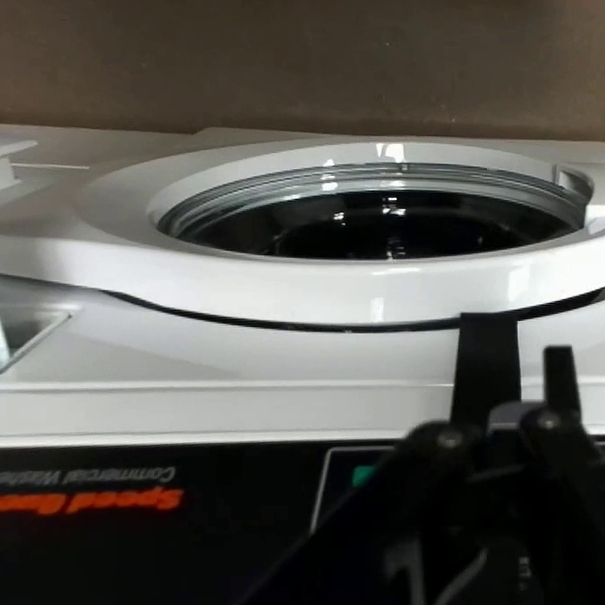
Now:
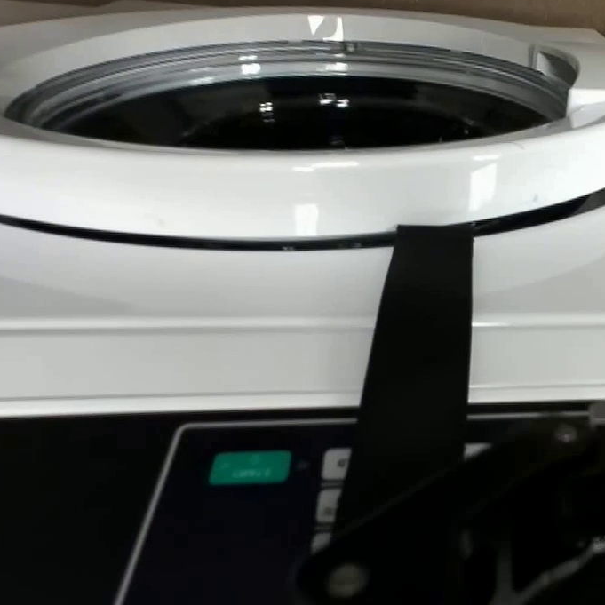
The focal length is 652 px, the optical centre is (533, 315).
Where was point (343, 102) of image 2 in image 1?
[401, 211]
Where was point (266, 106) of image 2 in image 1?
[339, 215]
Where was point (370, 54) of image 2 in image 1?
[423, 172]
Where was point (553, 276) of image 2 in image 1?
[577, 349]
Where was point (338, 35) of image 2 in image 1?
[399, 158]
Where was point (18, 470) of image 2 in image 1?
[231, 475]
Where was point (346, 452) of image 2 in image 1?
hidden
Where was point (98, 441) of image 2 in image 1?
[277, 458]
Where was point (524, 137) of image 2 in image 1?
[553, 245]
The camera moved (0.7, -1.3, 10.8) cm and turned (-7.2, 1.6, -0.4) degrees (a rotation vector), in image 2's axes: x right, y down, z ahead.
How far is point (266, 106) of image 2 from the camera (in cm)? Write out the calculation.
In image 1: (339, 215)
Lens distortion: small
Corrected for the turn = (339, 215) rotated by (7.2, -1.6, 0.4) degrees = (314, 126)
Shift in x = 314 − 266 = 48 px
Pixels from centre = 314 − 533 = -219 px
Depth = (focal length × move right − pixels from centre × move ahead) / shift = (652 × 0.7 − (-219) × 10.8) / 48 = (456.4 − (-2365.2)) / 48 = 2821.6 / 48 = 58.8 cm
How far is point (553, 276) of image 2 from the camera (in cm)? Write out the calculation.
In image 1: (577, 349)
Lens distortion: small
Corrected for the turn = (577, 349) rotated by (7.2, -1.6, 0.4) degrees = (559, 267)
Shift in y = 267 − 276 = -9 px, too small to triangulate
Depth by eye ≈ 31.4 cm
